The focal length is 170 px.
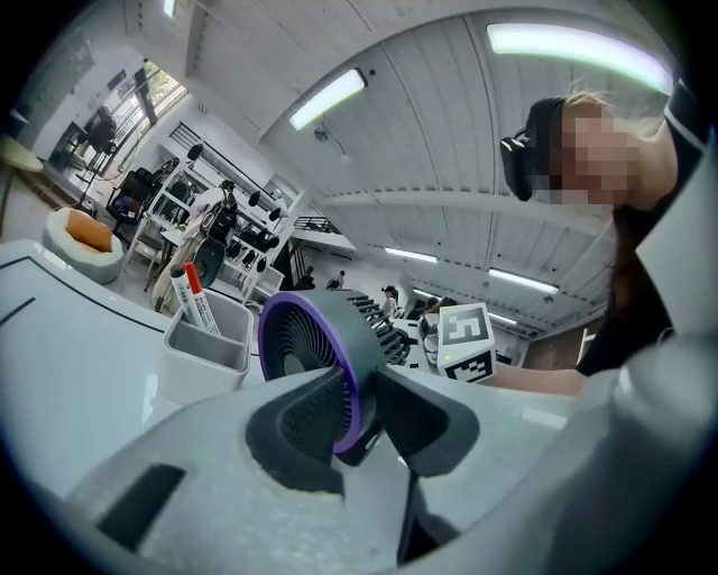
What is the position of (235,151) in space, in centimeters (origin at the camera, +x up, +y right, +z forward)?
(528.6, -500.1, 485.7)

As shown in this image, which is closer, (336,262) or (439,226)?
(439,226)

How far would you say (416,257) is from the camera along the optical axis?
3.41 meters

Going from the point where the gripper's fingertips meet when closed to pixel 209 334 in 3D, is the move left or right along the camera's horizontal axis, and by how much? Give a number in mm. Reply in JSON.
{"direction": "left", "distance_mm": 185}

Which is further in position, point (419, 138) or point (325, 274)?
point (325, 274)

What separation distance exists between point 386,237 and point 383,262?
4.047 feet

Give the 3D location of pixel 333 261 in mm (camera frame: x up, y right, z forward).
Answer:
(733, -888, 5837)

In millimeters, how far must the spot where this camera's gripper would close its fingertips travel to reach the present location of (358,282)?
5246

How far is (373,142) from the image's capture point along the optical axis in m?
1.84

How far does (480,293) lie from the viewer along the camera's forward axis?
428.1 cm

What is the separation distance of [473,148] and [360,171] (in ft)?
5.66

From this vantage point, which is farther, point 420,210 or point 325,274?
point 325,274

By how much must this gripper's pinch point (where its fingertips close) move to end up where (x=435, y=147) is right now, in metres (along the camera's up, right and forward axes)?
(1.588, 0.866, 1.423)

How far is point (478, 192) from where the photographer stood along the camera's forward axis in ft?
5.79

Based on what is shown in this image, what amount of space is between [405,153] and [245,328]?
245.6 centimetres

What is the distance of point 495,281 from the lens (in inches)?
129.78

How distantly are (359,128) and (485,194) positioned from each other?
1.80 meters

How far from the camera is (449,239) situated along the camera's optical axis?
300.2 cm

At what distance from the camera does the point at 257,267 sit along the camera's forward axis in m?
2.60

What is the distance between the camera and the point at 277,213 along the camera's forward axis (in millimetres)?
2546

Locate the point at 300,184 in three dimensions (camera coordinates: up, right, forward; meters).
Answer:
(2.068, -1.254, 3.201)

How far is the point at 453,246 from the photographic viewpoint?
3113mm

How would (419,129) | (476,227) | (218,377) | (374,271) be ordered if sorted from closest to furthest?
(218,377)
(419,129)
(476,227)
(374,271)

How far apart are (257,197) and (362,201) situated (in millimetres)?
1806

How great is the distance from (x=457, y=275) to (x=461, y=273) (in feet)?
0.82

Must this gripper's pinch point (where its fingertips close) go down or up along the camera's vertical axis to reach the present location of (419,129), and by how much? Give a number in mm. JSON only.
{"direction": "up", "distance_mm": 1721}

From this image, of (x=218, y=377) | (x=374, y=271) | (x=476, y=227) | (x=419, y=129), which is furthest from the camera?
(x=374, y=271)
